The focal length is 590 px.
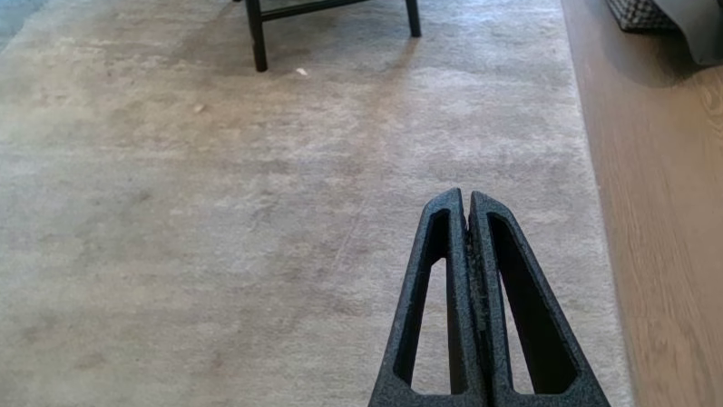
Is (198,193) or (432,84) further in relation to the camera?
(432,84)

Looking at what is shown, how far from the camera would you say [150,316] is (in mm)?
969

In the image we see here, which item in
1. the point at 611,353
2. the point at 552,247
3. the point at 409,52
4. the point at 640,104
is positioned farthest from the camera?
the point at 409,52

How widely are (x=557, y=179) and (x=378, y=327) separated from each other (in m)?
0.463

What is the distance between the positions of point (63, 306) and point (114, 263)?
0.343 ft

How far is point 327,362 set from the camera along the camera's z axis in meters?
0.880

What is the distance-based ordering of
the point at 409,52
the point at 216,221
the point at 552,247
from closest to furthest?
the point at 552,247
the point at 216,221
the point at 409,52

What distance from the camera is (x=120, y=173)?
1.221 metres

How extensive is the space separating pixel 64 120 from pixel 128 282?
20.51 inches

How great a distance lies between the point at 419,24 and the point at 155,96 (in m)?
0.644

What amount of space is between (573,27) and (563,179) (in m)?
0.577

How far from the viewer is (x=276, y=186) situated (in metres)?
1.156

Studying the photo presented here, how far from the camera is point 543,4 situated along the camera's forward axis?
1573mm

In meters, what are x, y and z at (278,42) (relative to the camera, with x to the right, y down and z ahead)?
(-0.204, -0.398, 1.525)

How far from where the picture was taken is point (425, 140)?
1.217 m

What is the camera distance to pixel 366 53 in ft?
4.803

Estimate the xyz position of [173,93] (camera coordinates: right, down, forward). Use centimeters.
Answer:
(-42.2, -24.7, 140.2)

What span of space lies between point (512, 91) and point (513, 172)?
264 mm

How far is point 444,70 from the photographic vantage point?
1386 mm

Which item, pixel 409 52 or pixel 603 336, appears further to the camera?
pixel 409 52

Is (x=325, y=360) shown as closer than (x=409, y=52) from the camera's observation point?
Yes

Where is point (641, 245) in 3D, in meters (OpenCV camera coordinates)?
(0.485, 0.072, 0.981)

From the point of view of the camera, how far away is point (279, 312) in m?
0.950
